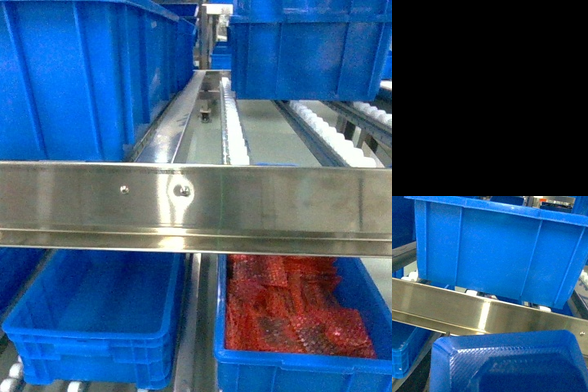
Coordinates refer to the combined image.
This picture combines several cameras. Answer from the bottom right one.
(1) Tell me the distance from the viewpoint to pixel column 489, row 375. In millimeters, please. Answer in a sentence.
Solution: Seen from the camera, pixel column 489, row 375 lies at a depth of 66 millimeters.
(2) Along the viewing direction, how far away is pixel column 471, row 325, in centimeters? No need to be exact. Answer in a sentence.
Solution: The camera is separated from pixel column 471, row 325 by 35 centimeters.
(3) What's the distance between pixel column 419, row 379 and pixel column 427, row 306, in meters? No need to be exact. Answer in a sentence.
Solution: The straight-line distance between pixel column 419, row 379 and pixel column 427, row 306 is 0.29 meters.
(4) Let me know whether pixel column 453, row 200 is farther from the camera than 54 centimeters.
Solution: nope
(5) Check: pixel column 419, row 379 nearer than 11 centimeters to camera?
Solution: yep
